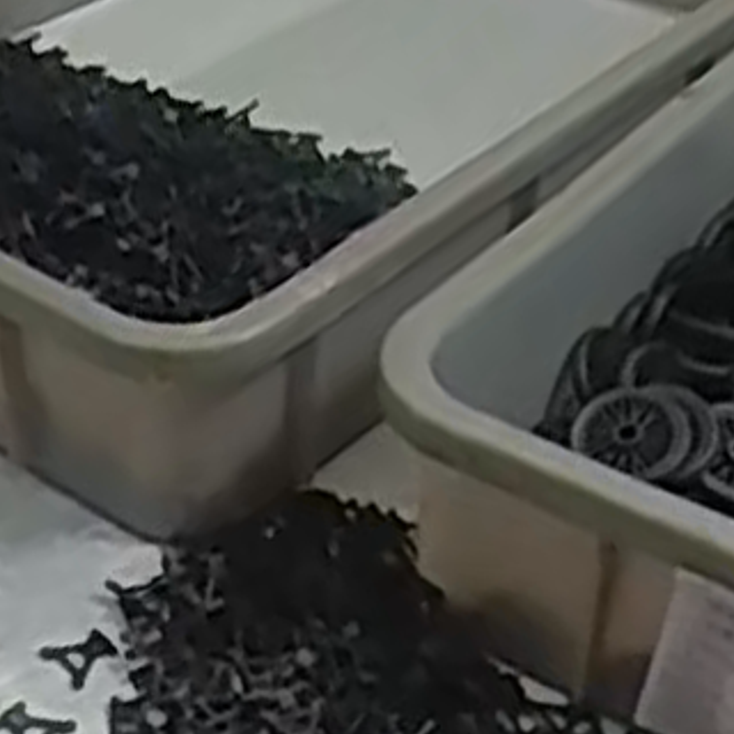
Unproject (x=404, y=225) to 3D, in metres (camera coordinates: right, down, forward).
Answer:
(0.012, -0.047, 0.570)

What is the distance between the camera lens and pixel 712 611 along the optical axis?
460mm

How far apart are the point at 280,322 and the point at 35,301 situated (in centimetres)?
8.1

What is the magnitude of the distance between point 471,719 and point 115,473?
0.157 metres

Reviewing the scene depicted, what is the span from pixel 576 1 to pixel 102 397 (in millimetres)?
531

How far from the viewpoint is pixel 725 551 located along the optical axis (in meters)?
0.442

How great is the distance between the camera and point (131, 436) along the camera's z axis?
0.559 metres

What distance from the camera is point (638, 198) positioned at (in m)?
0.606

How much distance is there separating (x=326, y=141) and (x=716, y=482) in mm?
314

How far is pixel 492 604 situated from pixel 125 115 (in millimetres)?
341

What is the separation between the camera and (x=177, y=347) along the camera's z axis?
502 mm

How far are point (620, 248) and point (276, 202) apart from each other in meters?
0.161

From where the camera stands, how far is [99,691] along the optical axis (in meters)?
0.517

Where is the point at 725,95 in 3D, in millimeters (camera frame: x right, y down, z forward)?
(133, -101, 654)

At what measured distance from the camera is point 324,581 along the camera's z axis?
54.5 centimetres

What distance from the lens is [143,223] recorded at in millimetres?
701

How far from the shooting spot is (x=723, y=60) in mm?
672

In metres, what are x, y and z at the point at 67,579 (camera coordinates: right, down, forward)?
(-0.101, 0.072, 0.558)
